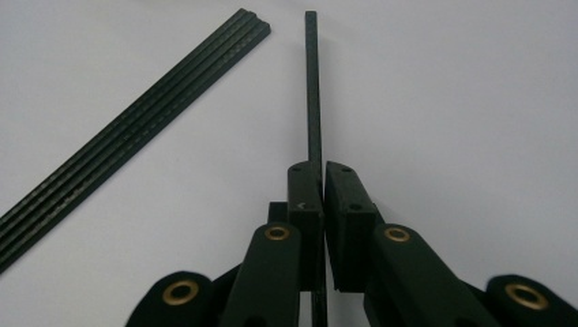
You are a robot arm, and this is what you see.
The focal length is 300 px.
Question: Which has the lower depth value, point [22, 75] or the chopstick at [311, 102]?
Answer: chopstick at [311, 102]

Question: Which has the lower depth value, point [522, 94] or point [370, 308]?
Answer: point [370, 308]

Question: Which has the lower depth value, point [539, 36] or point [233, 191]?
Answer: point [233, 191]

Question: In this picture, how far from the camera is point [533, 86]? (in inches) Round it. Just the number.
Answer: 6

